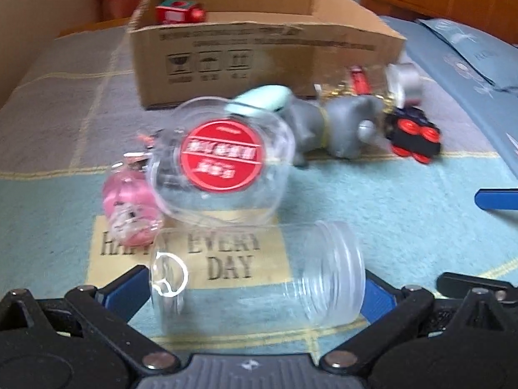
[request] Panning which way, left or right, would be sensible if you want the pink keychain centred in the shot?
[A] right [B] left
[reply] [B] left
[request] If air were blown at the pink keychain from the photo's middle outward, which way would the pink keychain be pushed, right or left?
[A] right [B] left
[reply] [B] left
